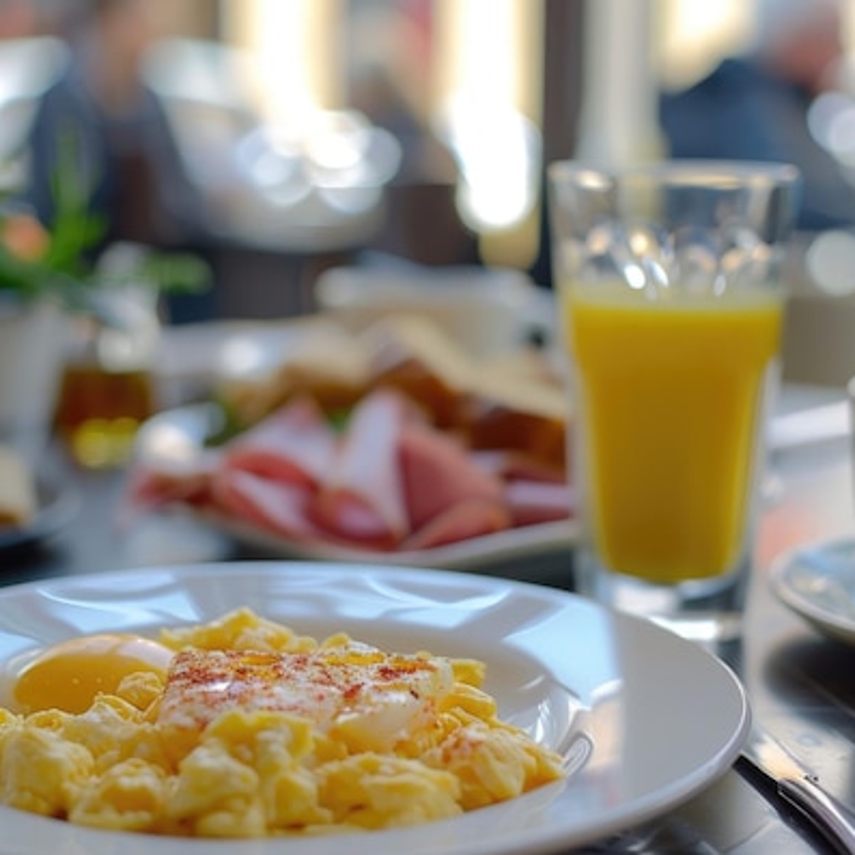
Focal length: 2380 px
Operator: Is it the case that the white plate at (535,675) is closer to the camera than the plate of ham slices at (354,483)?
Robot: yes
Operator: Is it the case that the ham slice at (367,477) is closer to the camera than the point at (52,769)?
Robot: no
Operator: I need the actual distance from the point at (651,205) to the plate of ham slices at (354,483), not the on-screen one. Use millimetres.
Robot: 170 millimetres
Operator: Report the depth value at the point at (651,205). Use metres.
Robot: 0.875 metres
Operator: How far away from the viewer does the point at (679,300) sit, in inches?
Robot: 34.5 inches
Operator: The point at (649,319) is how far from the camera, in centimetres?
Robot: 87.5 centimetres
